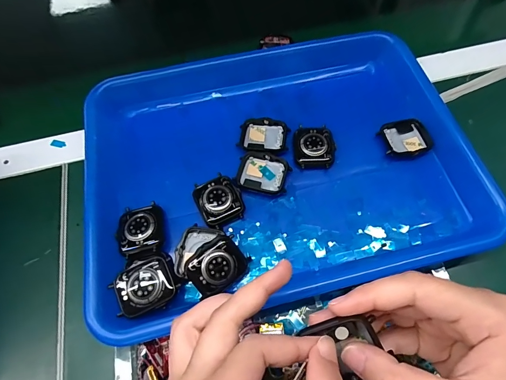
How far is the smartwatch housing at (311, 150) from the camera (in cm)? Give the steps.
Endpoints: (293, 148), (335, 148)
True size ≈ 4.0 cm
Size in pixels = 335 - 293 = 42 px
Focal length ≈ 320 px
Distance from the camera = focal length * true size / size in pixels = 320 * 4.0 / 42 = 30.5 cm
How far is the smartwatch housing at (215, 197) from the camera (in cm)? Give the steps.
Endpoints: (209, 180), (230, 222)
True size ≈ 4.0 cm
Size in pixels = sqrt((230 - 209)^2 + (222 - 180)^2) = 47 px
Distance from the camera = focal length * true size / size in pixels = 320 * 4.0 / 47 = 27.2 cm
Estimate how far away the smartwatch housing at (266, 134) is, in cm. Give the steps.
Endpoints: (240, 134), (287, 134)
True size ≈ 4.4 cm
Size in pixels = 287 - 240 = 47 px
Distance from the camera = focal length * true size / size in pixels = 320 * 4.4 / 47 = 30.0 cm
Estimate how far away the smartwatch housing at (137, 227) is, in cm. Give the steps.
Endpoints: (153, 202), (127, 259)
True size ≈ 5.1 cm
Size in pixels = sqrt((153 - 127)^2 + (259 - 202)^2) = 63 px
Distance from the camera = focal length * true size / size in pixels = 320 * 5.1 / 63 = 25.9 cm
